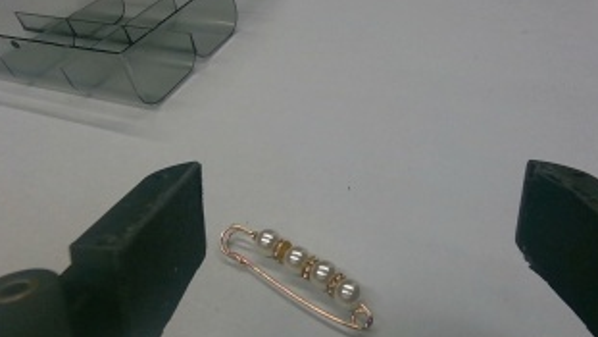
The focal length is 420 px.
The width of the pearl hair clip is 18 millimeters.
